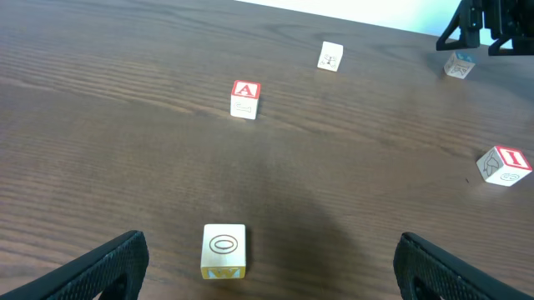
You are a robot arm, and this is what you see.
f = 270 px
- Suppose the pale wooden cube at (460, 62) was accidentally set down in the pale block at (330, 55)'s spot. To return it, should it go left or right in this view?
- Right.
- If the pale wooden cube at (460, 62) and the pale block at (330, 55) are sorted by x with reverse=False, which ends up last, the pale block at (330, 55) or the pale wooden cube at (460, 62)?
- The pale wooden cube.
